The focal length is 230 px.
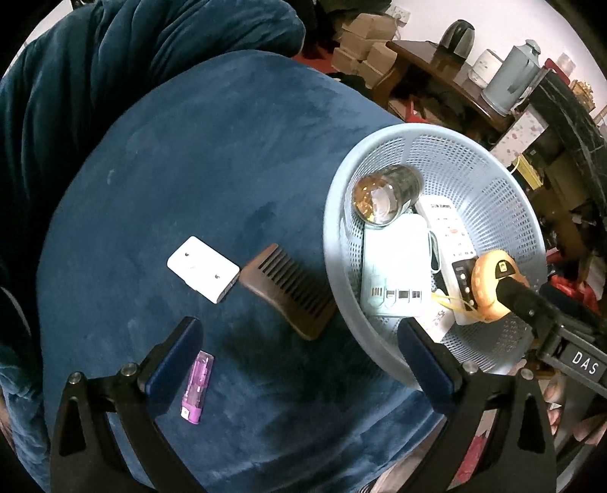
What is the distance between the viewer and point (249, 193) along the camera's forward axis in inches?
9.63

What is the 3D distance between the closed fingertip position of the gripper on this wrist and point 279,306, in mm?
78

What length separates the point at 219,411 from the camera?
0.177 m

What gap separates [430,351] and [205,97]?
1.400ft

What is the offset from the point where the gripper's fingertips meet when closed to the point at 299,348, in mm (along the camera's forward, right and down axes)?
(68, -2, 51)

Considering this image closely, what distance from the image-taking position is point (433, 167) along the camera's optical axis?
8.88 inches

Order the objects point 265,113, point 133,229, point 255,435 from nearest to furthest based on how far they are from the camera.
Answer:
1. point 255,435
2. point 133,229
3. point 265,113

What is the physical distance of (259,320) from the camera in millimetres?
207

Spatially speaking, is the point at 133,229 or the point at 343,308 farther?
the point at 133,229

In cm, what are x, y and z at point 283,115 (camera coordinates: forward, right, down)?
(28.0, -2.6, -18.7)

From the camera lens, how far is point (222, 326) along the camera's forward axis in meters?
0.204

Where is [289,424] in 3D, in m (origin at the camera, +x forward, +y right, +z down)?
(0.172, -0.011, 0.157)

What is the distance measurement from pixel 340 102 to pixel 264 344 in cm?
32.9

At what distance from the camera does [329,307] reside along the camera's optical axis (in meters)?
0.208

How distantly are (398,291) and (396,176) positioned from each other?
95 millimetres

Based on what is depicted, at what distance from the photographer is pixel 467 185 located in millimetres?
225

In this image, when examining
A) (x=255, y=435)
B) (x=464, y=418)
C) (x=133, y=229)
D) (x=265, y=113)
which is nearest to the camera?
(x=464, y=418)

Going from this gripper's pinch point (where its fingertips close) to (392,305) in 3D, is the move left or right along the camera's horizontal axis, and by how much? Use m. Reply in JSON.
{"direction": "right", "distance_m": 0.072}

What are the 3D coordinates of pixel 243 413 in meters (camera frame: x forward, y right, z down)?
(0.176, -0.055, 0.151)

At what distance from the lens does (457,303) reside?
173 mm

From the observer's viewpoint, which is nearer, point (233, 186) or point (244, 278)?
point (244, 278)

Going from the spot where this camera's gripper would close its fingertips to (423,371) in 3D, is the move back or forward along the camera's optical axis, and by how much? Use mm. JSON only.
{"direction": "back", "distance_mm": 53}

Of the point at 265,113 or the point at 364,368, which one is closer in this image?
the point at 364,368

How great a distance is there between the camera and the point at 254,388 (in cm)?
18.6

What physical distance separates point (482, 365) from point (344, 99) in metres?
0.375

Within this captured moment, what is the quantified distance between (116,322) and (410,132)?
1.246ft

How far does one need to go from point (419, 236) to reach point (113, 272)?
33.8 centimetres
